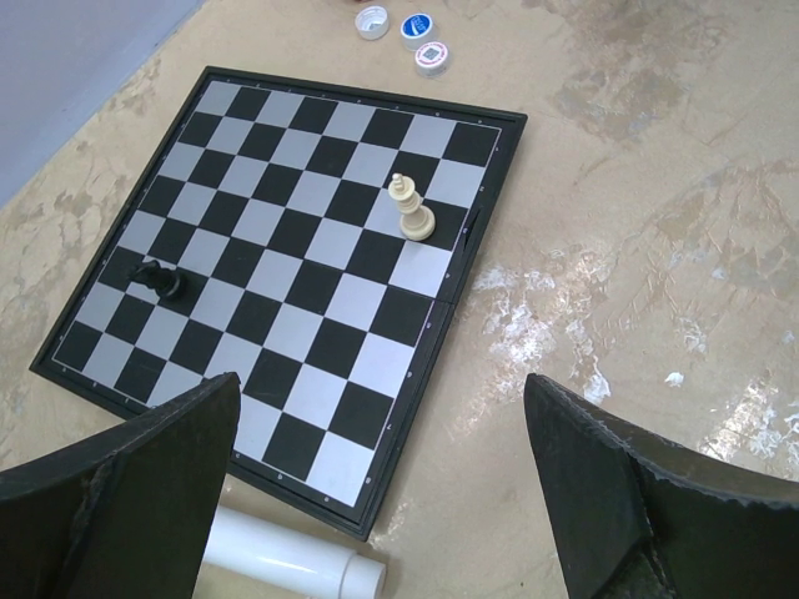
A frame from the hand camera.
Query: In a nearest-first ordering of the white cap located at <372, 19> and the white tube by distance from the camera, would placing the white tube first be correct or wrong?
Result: Correct
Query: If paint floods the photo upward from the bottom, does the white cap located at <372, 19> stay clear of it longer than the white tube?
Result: Yes
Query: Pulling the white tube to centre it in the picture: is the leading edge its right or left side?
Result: Right
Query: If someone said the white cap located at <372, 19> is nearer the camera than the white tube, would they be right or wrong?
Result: Wrong
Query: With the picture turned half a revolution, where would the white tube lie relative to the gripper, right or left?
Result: Right
